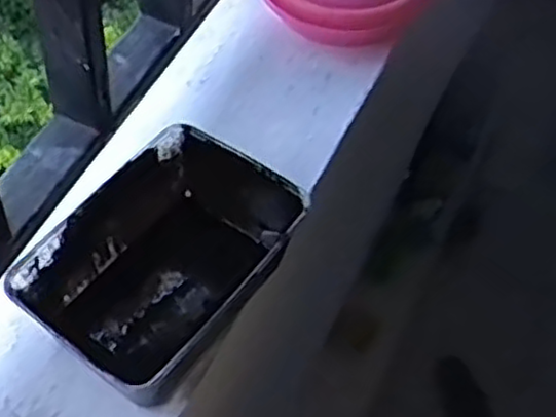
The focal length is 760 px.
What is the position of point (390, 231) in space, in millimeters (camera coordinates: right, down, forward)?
(267, 56, 1901)

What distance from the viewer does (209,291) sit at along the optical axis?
20.33 inches

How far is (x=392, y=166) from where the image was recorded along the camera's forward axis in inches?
69.32

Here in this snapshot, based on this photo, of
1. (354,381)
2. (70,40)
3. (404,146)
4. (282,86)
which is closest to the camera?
(70,40)

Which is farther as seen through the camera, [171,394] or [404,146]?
[404,146]

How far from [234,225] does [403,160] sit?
124.5cm

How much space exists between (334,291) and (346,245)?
4.51 inches

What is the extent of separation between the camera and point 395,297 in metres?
1.984

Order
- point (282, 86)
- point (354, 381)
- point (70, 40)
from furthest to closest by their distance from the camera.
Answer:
1. point (354, 381)
2. point (282, 86)
3. point (70, 40)

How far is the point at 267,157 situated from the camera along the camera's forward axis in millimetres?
613

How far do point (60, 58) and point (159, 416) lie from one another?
0.229 metres

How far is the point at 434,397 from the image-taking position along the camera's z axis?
208.5 centimetres

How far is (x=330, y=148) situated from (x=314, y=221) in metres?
1.212

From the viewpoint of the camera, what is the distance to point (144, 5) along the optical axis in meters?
0.568

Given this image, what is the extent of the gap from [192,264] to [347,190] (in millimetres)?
1252

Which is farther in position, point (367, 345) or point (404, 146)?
point (367, 345)

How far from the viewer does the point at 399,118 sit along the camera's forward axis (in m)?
1.691

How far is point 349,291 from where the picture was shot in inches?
75.23

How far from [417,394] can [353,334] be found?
0.276 metres

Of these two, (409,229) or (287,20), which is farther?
(409,229)

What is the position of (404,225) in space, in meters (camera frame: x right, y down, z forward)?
(0.302, 0.042, 1.911)

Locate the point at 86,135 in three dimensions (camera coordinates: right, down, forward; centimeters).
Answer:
(-12.8, -4.9, 50.1)

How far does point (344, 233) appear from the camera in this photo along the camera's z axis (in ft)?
6.041
